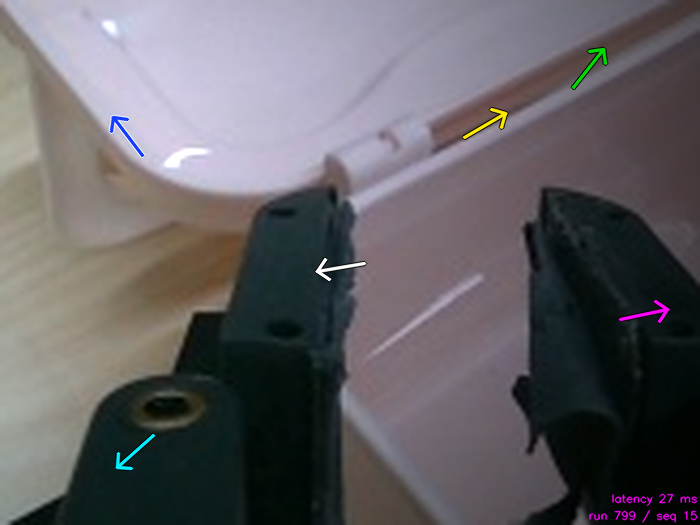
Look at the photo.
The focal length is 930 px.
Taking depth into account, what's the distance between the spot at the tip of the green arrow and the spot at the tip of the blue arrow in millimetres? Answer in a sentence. I'd say 113 millimeters.
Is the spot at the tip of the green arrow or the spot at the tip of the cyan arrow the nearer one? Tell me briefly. the spot at the tip of the cyan arrow
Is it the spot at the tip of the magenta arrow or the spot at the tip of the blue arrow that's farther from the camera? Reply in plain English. Probably the spot at the tip of the blue arrow.
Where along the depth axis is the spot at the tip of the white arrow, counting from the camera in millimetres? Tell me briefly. 91 millimeters or so.
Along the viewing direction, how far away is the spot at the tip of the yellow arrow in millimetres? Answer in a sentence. It's 198 millimeters away.
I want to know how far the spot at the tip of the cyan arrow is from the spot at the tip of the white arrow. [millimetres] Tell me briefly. Around 31 millimeters.
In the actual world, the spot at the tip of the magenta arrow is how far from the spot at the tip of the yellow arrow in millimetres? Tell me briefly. Estimated: 120 millimeters.
